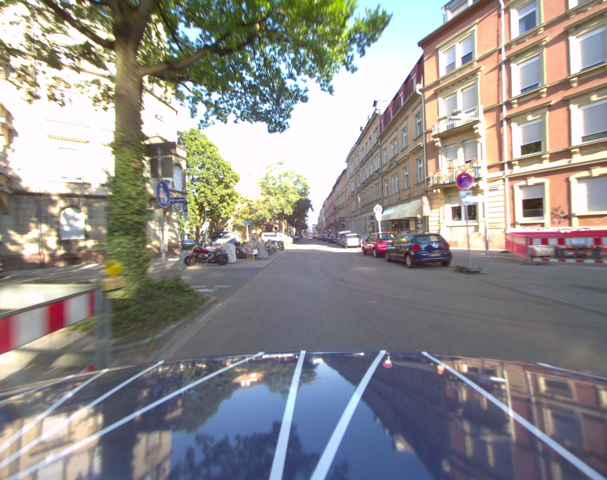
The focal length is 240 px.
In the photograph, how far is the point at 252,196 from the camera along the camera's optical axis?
51.1 metres

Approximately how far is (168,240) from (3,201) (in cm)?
868

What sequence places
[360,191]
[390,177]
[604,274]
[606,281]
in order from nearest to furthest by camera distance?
[606,281], [604,274], [390,177], [360,191]

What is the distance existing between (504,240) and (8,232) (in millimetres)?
28417

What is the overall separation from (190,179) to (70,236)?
18.9 meters

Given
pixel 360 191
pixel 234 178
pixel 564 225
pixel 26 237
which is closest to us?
pixel 564 225

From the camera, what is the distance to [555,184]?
12125mm

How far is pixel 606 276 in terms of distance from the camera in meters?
7.26

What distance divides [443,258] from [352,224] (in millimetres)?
37853

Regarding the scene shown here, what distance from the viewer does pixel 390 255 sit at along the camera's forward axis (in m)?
11.8

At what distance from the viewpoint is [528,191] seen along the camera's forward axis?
13.1m

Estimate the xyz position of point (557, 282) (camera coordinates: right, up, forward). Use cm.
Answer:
(732, -121, 685)

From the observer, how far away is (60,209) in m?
14.6

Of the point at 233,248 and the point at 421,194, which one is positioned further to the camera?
the point at 421,194

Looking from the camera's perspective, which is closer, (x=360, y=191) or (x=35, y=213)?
(x=35, y=213)

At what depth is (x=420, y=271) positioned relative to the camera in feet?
31.7

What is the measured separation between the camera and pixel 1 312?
2609 millimetres

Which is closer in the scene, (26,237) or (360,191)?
(26,237)

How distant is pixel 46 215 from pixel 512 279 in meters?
23.2

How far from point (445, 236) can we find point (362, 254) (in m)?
5.82

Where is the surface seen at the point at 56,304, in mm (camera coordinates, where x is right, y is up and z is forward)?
(-2608, -677, 2520)

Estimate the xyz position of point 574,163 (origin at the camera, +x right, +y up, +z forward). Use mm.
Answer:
(13358, 3753, 11535)

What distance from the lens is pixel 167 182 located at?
5.02 metres
